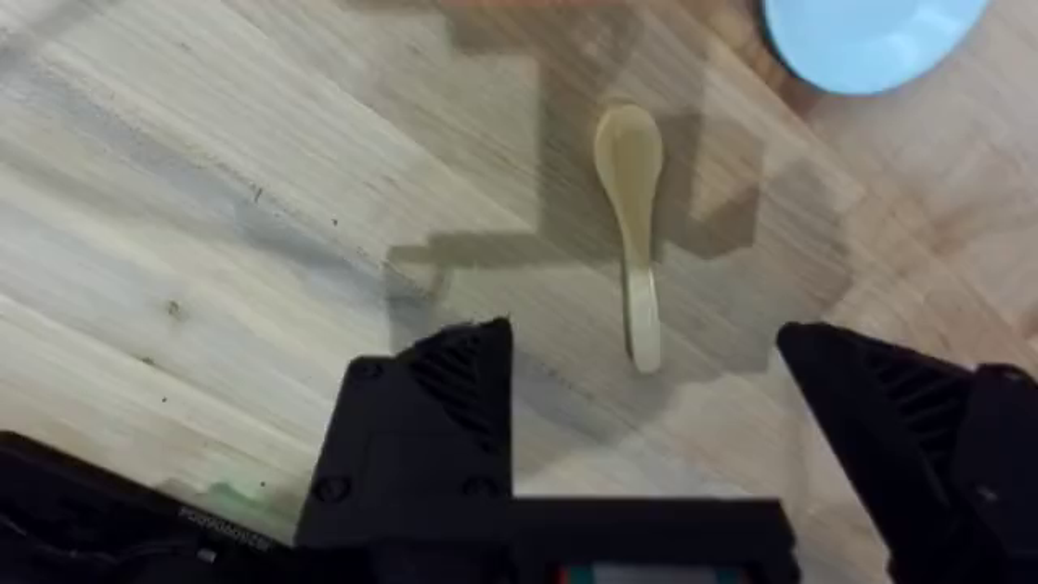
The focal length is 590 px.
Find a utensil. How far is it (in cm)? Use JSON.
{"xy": [633, 229], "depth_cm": 23.0}
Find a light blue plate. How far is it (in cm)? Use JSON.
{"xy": [868, 25], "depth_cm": 20.2}
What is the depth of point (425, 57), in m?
0.199
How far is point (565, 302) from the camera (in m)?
0.242
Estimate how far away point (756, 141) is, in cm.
22.1
